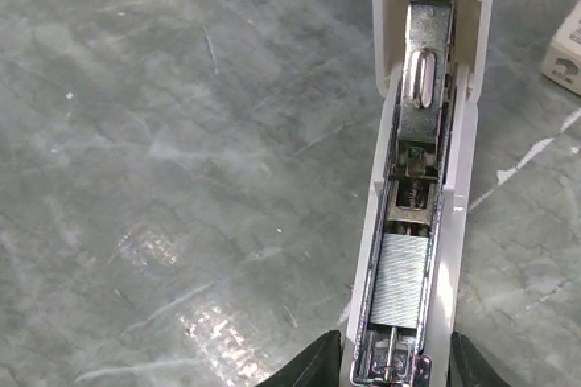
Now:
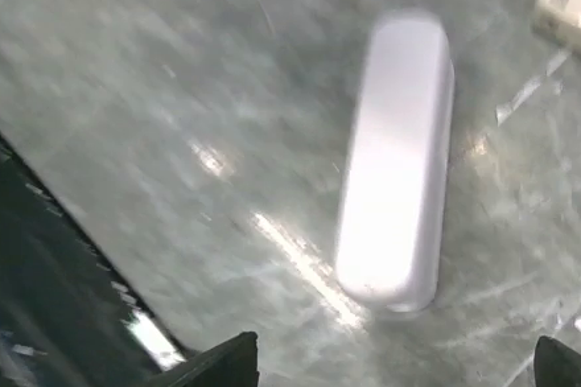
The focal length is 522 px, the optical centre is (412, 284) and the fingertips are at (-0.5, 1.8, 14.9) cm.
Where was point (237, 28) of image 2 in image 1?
[166, 51]
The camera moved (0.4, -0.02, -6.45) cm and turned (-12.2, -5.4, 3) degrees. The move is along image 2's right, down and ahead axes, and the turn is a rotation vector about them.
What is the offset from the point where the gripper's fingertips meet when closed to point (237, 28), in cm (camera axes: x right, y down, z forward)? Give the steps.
Match in image 1: (166, 51)
Lens distortion: small
With the camera's turn undone = (166, 51) rotated by (12.2, 5.4, -3) degrees = (182, -71)
Disparity in y = -71 - 28 = -99 px
Pixels from centre = -71 - 284 = -355 px
Depth = (focal length * move down - pixels from centre * move ahead) / disparity = (522 * (-0.02) - (-355) * (-6.45)) / (-99) = (-10.44 - 2289.75) / (-99) = -2300.19 / (-99) = 23.2 cm
Right of the camera: about -7.9 cm
Down from the camera: about -11.5 cm
From the fingertips = (right, down, depth) - fingertips = (-7.9, -11.5, 23.2) - (-0.5, 1.8, 14.9) = (-7.4, -13.3, 8.3) cm
Is that point where the fingertips would close? no
